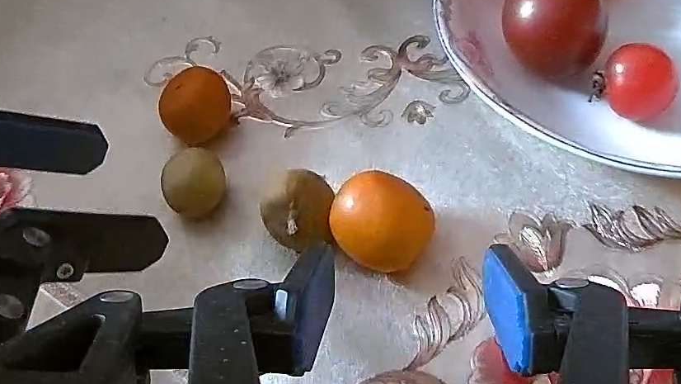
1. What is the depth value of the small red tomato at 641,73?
about 0.213 m
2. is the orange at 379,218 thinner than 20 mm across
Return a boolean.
false
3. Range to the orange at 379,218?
about 0.188 m
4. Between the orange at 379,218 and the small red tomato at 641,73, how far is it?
about 0.108 m
